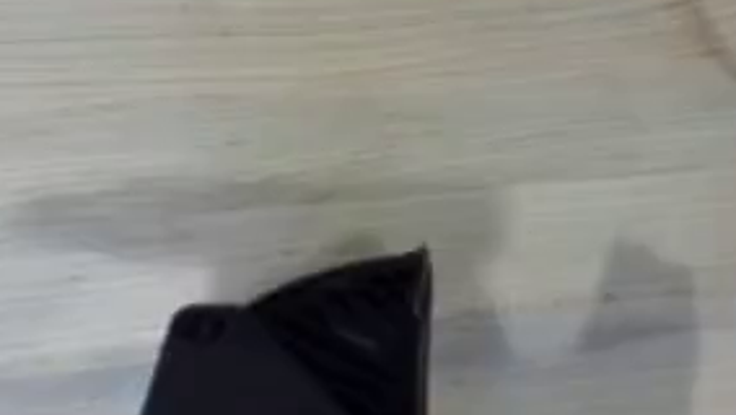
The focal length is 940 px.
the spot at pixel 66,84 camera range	34.6 centimetres.
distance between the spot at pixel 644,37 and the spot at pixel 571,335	12.3 centimetres.
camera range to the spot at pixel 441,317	35.9 centimetres.
